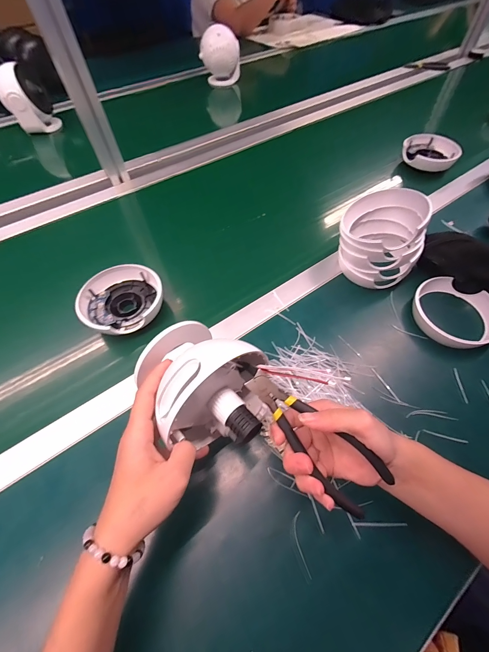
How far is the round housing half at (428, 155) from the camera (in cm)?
62.1
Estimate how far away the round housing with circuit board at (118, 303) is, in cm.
41.9
